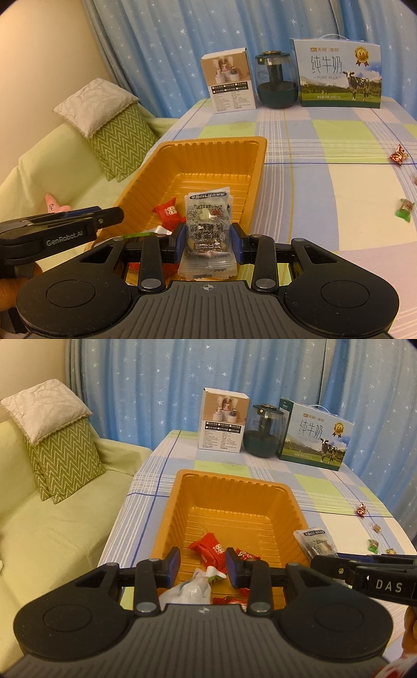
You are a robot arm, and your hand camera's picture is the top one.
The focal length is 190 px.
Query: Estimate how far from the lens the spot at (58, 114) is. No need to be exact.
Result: The spot at (58, 114) sits about 97 centimetres away.
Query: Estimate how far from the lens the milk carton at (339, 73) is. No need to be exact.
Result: The milk carton at (339, 73) sits about 39 centimetres away.
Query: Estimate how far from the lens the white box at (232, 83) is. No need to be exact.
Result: The white box at (232, 83) sits about 52 centimetres away.
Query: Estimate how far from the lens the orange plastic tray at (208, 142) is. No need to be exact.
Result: The orange plastic tray at (208, 142) sits about 35 centimetres away.
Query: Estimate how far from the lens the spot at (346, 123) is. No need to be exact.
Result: The spot at (346, 123) sits about 38 centimetres away.
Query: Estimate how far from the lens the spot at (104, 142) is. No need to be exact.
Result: The spot at (104, 142) sits about 101 centimetres away.
